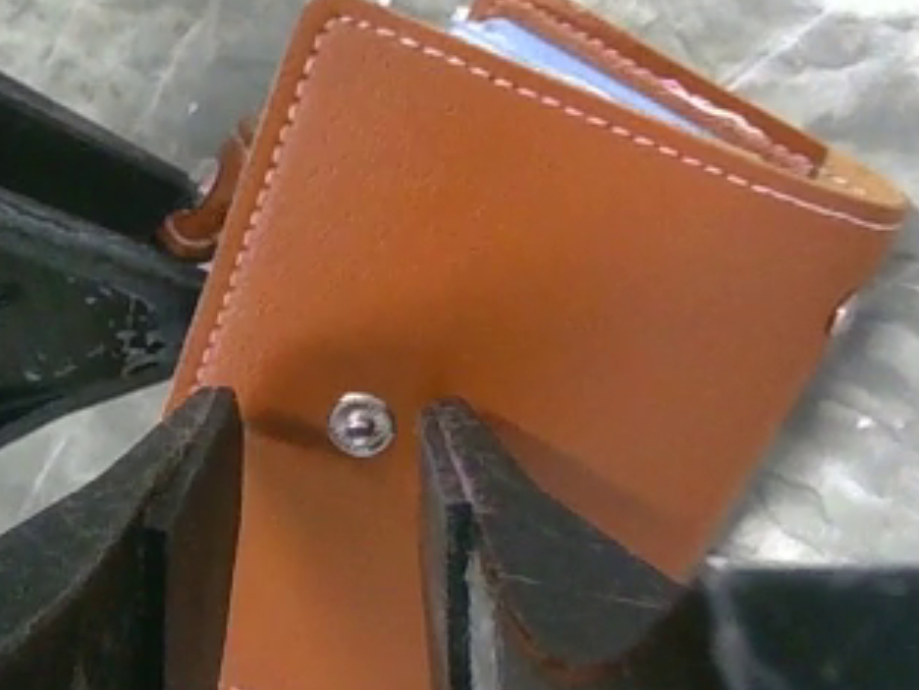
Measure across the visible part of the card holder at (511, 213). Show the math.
Actual size ≈ 7.7 cm
Edges: (220, 250), (719, 534)
Size in pixels = sqrt((719 - 220)^2 + (534 - 250)^2) = 574 px
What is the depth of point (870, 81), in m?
0.15
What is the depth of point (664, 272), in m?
0.14
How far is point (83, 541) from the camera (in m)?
0.09
